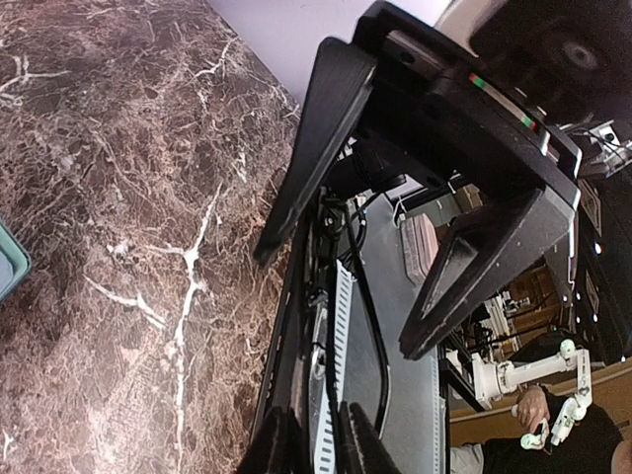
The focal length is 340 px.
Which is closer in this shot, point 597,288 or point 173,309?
point 173,309

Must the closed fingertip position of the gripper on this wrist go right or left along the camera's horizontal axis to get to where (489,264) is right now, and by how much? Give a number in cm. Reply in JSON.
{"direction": "right", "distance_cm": 5.9}

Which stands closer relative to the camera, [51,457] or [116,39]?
[51,457]

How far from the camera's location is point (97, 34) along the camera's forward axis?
0.855 ft

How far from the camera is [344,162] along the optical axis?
514 millimetres

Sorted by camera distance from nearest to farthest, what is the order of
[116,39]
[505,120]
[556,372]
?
[505,120]
[116,39]
[556,372]

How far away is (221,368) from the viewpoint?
264 mm

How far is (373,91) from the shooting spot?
13.4cm

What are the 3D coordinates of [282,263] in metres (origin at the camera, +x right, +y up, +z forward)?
(-0.028, -0.028, 0.386)

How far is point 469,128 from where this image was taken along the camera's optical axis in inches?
4.09

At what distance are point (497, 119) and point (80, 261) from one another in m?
0.250

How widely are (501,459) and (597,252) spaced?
550.1 cm

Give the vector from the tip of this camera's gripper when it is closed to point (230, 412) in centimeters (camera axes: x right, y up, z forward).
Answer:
(-6.7, -9.1, 16.0)

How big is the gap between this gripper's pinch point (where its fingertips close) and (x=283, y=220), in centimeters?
6.2

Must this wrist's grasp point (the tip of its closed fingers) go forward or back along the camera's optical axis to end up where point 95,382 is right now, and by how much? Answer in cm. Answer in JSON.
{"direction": "forward", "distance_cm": 8.3}

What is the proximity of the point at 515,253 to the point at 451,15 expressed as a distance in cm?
10.7

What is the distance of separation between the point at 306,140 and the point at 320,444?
0.323 m

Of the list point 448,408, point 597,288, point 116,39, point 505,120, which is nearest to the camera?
point 505,120

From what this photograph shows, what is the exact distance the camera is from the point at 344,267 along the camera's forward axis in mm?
494

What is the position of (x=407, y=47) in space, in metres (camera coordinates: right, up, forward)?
(0.036, 0.068, 0.105)

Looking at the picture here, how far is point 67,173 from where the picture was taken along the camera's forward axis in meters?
0.208

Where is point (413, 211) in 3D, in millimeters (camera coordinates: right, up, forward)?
(260, 65, 810)

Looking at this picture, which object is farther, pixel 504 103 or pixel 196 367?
pixel 196 367

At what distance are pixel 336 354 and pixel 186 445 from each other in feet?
0.745

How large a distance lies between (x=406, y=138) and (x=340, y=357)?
0.322 m

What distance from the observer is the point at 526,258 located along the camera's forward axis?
0.334 feet

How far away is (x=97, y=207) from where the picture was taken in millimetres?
222
